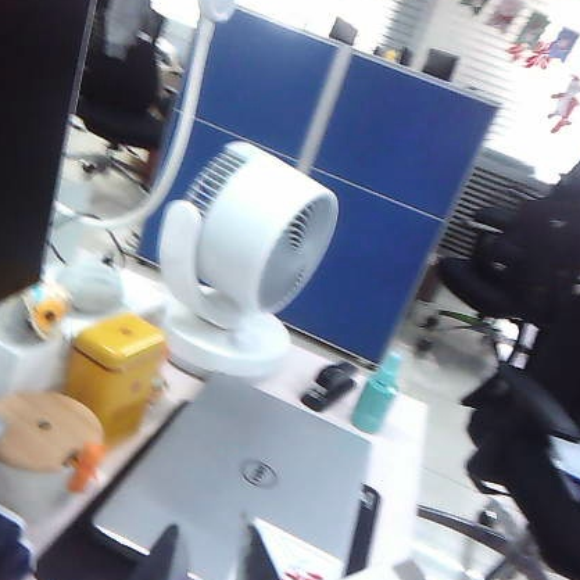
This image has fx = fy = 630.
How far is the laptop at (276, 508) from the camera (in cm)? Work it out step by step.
Real size ~ 23.0 cm
Edge pixels: (147, 449), (351, 542)
Size in pixels = sqrt((351 - 147)**2 + (542 - 449)**2) = 224 px
Depth = focal length * real size / size in pixels = 630 * 23.0 / 224 = 64.7 cm
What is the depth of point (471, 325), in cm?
342.5
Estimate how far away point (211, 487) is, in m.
0.645
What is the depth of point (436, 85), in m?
2.448
